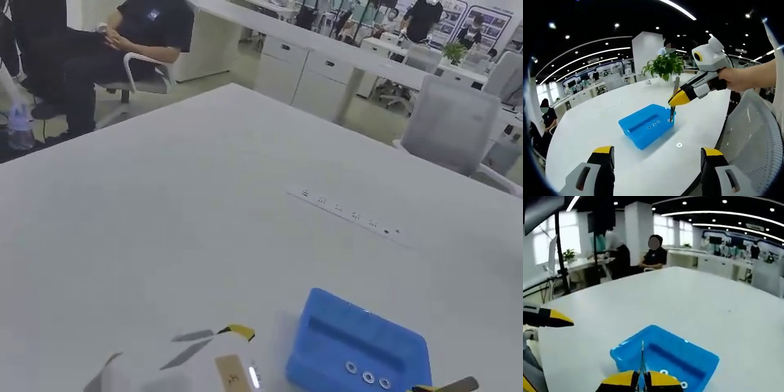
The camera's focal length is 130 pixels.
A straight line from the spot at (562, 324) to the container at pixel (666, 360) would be 9in long.
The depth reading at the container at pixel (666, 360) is 10in.
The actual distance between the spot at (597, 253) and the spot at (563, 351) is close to 69in.
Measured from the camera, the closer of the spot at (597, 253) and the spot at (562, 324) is the spot at (562, 324).
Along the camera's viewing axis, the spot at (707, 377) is 6in out.
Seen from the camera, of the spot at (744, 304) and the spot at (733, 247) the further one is the spot at (733, 247).
